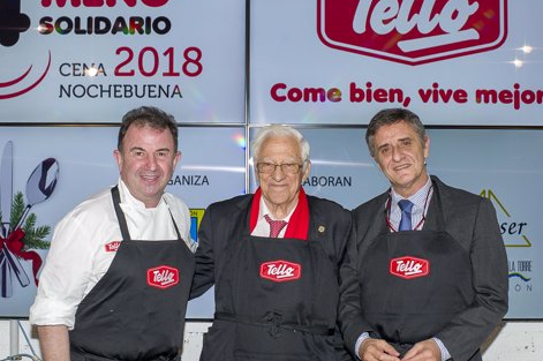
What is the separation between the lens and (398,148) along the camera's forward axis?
2.47 meters

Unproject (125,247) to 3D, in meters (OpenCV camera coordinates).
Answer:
(-0.45, 0.21, 2.27)

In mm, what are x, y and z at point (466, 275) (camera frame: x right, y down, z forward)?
(635, 308, 2398)

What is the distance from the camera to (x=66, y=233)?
223 cm

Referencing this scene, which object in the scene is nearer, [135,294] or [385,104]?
[135,294]

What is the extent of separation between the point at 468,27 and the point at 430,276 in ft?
5.28

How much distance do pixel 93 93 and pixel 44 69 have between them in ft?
0.88

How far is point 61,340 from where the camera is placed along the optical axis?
219 centimetres

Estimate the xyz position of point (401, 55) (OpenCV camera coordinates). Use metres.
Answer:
(0.62, -0.60, 3.53)

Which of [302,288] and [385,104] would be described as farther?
[385,104]

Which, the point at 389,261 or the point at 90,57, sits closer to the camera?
the point at 389,261

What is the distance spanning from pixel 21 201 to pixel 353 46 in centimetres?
175

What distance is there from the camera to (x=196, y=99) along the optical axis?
3.50 meters

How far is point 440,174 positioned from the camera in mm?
3506

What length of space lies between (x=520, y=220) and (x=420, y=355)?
4.88ft

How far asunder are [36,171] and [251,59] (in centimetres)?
115

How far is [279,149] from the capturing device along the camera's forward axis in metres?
2.48

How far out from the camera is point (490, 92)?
3.53 meters

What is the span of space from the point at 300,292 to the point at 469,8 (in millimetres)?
1853

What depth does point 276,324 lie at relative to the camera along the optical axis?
7.78 feet

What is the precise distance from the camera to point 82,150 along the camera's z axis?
3.50 m
